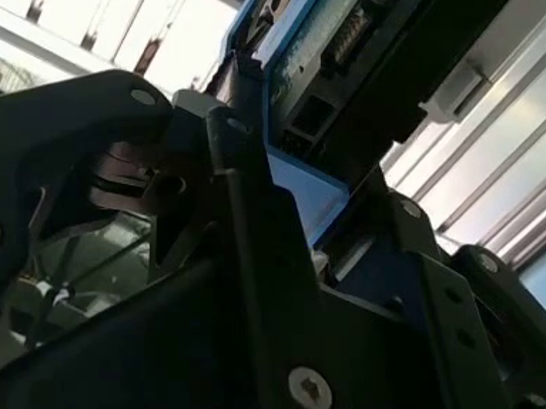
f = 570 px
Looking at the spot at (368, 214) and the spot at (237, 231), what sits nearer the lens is the spot at (237, 231).
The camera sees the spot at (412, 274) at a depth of 0.101 metres.
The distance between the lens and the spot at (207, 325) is 0.077 metres.
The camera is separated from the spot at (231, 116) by 0.117 metres.
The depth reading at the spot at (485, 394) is 0.082 metres.
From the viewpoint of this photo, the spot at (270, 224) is 0.090 metres away.
